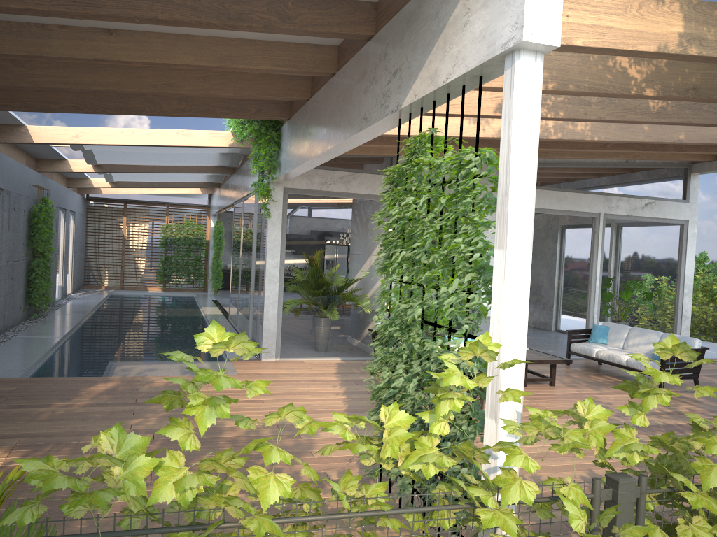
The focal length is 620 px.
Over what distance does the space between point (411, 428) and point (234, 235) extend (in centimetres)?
1092

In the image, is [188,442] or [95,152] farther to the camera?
[95,152]

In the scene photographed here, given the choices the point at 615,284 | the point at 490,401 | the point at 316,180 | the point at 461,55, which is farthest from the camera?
the point at 615,284

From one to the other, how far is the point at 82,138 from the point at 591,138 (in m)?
7.60

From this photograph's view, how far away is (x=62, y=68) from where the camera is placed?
6194 millimetres

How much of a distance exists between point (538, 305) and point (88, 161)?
30.4 ft

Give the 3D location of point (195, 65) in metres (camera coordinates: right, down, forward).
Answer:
(-1.44, -1.81, 5.51)

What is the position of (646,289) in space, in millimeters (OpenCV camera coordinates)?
(5374, 398, 11581)

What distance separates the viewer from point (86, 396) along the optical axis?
22.3 feet

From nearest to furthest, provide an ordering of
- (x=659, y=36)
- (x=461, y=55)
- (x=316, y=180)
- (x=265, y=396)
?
1. (x=461, y=55)
2. (x=659, y=36)
3. (x=265, y=396)
4. (x=316, y=180)

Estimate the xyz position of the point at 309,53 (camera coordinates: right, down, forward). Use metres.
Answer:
(-0.46, -2.01, 5.79)

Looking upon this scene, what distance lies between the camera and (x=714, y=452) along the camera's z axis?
244 cm

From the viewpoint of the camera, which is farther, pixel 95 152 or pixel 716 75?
pixel 95 152

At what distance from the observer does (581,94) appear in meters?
5.54

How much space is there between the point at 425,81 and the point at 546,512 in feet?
8.26

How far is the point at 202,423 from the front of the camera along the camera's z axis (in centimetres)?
182

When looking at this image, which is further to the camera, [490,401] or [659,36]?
[659,36]

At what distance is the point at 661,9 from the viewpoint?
429cm

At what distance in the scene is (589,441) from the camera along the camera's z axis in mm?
2569

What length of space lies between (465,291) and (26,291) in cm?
1154

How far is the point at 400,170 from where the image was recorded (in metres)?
4.30

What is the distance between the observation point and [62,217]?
16.8 m

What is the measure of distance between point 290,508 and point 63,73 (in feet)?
15.8
